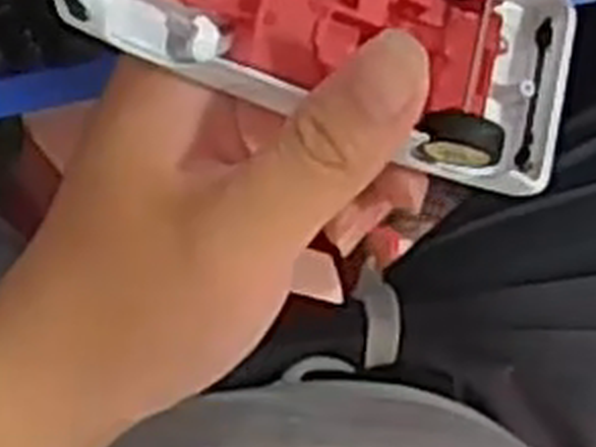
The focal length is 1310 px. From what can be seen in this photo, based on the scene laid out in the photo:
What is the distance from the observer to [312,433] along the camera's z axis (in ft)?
1.35

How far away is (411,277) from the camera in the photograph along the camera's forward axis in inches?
23.90

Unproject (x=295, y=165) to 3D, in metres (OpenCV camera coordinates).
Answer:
(0.000, -0.012, 0.272)

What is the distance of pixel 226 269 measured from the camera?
0.910 ft

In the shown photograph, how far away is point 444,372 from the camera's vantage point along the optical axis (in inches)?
19.55

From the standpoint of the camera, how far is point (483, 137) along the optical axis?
30.4 centimetres

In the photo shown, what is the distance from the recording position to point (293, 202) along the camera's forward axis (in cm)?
27.4

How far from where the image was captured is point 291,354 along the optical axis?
512 millimetres

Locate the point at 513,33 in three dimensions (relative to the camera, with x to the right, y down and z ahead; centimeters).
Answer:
(5.5, -4.8, 33.5)

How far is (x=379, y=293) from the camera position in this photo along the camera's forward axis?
0.52m

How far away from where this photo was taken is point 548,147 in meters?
0.32

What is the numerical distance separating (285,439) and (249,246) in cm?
14.5

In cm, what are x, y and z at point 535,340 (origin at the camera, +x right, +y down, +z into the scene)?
(10.2, 5.0, 56.7)

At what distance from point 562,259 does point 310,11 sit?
1.065 feet

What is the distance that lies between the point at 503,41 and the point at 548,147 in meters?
0.03

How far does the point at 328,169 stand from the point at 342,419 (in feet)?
0.58
